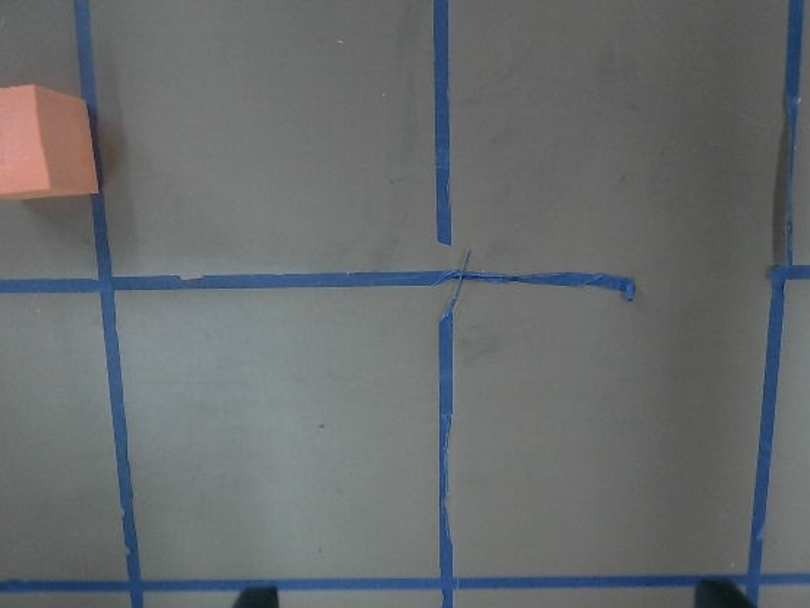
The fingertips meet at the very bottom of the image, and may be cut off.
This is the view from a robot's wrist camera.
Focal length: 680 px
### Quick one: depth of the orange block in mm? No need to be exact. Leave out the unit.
420

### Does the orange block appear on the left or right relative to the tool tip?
left

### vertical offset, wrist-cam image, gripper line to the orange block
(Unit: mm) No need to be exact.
up 164

